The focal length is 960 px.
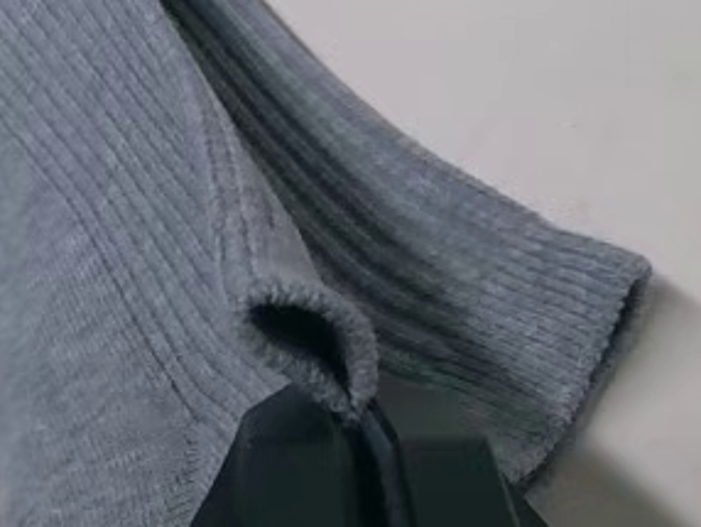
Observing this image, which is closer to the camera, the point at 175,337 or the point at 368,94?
the point at 175,337

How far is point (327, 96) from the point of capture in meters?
0.155

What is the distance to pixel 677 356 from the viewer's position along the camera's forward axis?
0.125 metres

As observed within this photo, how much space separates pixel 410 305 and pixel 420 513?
62 millimetres

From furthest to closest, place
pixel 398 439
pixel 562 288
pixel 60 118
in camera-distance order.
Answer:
1. pixel 60 118
2. pixel 562 288
3. pixel 398 439

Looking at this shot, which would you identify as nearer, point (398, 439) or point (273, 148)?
point (398, 439)

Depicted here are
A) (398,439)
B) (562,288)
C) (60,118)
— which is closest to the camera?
(398,439)

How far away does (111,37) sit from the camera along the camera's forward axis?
0.508ft

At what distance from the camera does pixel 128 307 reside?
0.134 m

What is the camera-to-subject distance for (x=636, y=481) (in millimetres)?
120

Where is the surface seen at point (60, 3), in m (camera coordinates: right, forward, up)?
(-0.051, 0.165, 0.045)

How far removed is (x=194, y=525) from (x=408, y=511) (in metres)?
0.016

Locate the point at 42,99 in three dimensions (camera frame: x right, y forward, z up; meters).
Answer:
(-0.052, 0.160, 0.028)

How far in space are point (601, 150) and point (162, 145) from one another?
0.063 m

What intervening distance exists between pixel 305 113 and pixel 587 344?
57 millimetres

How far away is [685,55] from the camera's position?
14.6 cm

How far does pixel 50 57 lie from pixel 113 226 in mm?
40

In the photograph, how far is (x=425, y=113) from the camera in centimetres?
15.7

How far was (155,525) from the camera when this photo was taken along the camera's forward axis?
11.8cm

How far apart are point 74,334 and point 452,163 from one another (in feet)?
0.206

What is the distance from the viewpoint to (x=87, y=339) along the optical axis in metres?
0.137

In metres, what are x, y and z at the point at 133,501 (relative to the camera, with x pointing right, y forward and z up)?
(-0.028, 0.121, -0.031)
